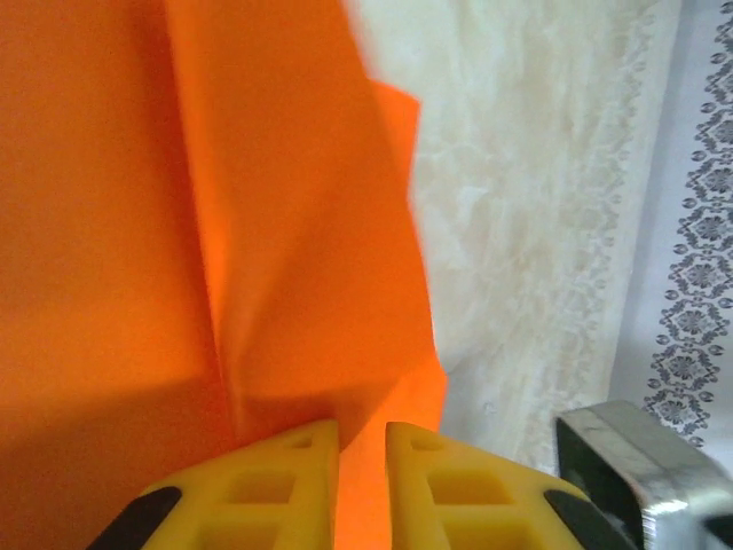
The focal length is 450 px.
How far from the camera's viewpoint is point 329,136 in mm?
83

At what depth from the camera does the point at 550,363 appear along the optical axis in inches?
11.34

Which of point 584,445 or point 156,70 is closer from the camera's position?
point 156,70

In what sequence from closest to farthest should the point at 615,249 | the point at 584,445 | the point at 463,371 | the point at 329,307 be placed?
the point at 329,307 → the point at 584,445 → the point at 463,371 → the point at 615,249

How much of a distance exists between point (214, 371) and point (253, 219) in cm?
2.8

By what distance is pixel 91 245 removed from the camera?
0.062m

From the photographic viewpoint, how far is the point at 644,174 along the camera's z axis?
0.499 metres

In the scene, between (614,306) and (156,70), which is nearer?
(156,70)

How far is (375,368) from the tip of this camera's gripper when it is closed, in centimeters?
1.6

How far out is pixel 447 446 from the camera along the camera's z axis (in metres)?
0.079

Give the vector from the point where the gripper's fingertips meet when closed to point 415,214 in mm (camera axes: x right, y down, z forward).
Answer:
(15, -52, 34)

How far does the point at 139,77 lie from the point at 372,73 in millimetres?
56

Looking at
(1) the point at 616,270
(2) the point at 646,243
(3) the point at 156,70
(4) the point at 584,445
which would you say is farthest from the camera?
(2) the point at 646,243

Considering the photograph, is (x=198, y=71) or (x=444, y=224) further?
(x=444, y=224)

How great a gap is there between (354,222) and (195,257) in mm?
31

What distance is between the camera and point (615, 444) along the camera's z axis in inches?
4.70

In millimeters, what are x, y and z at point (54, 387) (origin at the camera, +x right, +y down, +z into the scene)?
(-42, 15, 61)

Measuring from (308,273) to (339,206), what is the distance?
1.4 cm

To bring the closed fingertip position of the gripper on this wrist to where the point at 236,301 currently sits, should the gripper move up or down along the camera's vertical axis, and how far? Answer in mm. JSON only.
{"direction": "up", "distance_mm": 30}

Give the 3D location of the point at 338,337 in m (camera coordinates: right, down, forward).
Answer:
(-0.004, 0.012, 0.091)

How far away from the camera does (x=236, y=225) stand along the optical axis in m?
0.077

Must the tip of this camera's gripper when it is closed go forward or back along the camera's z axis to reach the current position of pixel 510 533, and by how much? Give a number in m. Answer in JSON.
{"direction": "back", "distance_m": 0.034}

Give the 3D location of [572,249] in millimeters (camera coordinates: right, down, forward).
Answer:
(135, -19, 284)

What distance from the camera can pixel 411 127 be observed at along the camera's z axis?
4.32 inches

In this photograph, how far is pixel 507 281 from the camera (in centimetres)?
19.8
